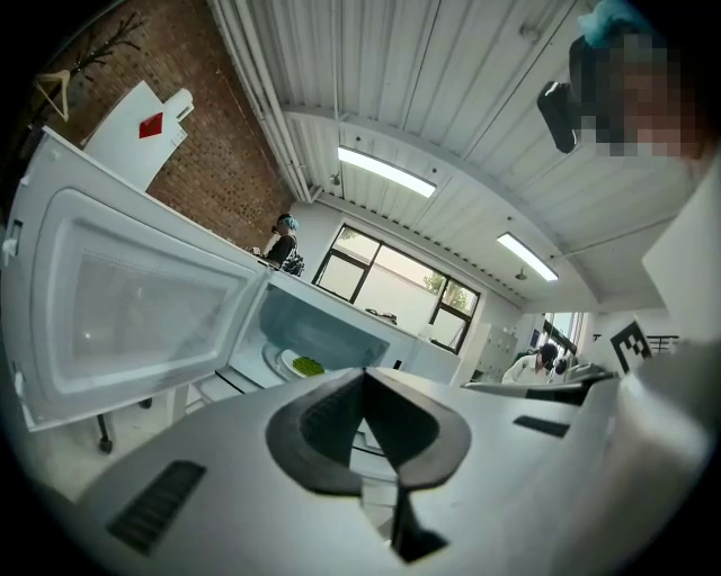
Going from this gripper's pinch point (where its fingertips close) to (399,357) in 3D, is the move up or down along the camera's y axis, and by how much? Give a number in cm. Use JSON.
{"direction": "down", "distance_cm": 7.8}

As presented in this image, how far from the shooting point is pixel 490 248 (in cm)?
225.8

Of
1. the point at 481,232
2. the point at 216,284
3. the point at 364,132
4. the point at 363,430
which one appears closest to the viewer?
the point at 216,284

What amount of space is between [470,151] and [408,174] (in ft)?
2.125

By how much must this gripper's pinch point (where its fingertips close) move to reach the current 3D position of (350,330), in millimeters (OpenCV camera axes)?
(-42, 88, 410)

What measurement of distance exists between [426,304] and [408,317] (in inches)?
17.44

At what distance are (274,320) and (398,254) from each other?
3013 mm

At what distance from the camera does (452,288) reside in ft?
10.333

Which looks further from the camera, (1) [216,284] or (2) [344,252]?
(2) [344,252]

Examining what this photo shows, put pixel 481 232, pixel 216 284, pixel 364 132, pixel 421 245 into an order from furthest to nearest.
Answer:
pixel 421 245
pixel 481 232
pixel 364 132
pixel 216 284

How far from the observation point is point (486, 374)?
2.358 metres

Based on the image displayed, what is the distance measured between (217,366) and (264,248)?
3.145m

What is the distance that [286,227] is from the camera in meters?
1.444

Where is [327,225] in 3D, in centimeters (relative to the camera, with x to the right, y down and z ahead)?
(-64.2, -110.7, 301.1)

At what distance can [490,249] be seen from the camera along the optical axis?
2.281 meters

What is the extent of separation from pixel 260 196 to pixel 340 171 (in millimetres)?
1263

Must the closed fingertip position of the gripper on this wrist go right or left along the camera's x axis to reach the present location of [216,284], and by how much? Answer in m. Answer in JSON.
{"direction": "left", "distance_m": 0.204}

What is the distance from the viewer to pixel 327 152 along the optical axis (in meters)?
2.005

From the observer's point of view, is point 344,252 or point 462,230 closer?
point 462,230

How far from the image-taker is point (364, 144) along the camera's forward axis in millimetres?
1660

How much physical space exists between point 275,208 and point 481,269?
398.0 cm

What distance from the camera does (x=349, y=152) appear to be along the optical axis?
1.459 meters

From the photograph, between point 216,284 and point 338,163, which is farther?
point 338,163

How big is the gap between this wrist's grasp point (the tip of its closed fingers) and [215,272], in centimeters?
21.9

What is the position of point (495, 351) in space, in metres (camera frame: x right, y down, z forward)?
(2.327, 1.167, 2.409)

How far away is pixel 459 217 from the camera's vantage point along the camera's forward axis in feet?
6.803

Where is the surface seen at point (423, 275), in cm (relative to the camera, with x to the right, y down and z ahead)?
(118.9, -19.6, 319.3)
